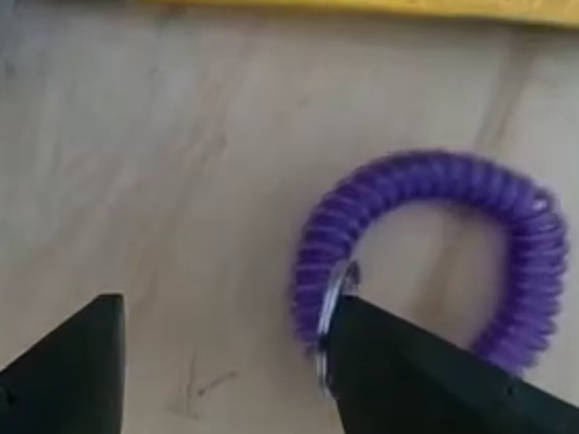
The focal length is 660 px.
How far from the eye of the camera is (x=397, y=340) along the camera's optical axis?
91 millimetres

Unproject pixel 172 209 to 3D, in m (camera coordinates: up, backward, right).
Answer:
(0.001, -0.121, -0.022)

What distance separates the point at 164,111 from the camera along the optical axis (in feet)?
0.393

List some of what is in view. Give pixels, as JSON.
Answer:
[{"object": "purple coil ring", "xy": [438, 269]}]

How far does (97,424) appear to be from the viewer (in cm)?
7.9

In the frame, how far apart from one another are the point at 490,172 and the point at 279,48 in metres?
0.044

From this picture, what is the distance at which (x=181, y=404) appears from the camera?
0.402ft

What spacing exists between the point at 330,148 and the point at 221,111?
0.070 feet

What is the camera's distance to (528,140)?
0.135 metres

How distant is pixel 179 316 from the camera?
12.2 centimetres

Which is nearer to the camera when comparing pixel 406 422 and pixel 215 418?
pixel 406 422

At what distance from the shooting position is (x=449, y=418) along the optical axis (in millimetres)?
74

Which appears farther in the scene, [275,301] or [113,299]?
[275,301]

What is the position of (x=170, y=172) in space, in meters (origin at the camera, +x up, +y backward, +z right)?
(0.008, -0.121, -0.022)

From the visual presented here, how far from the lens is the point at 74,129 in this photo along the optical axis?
11.6cm

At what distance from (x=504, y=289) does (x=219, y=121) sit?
0.203 ft
